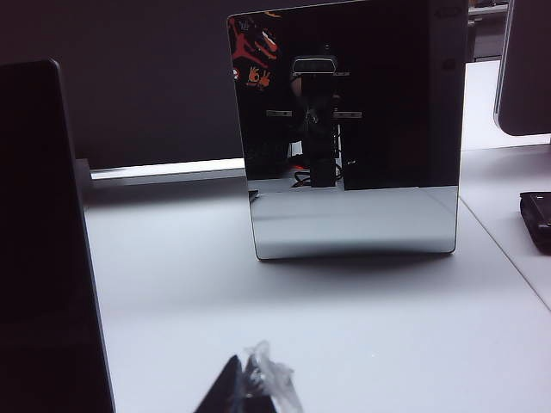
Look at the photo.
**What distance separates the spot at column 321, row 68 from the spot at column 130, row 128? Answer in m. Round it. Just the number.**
0.39

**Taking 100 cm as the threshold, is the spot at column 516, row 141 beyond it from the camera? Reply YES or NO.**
NO

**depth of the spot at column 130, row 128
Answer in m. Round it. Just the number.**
0.62

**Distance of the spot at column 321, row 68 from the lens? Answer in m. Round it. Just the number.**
0.33

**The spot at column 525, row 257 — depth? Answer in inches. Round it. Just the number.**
15

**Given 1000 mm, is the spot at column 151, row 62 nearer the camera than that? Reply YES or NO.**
YES

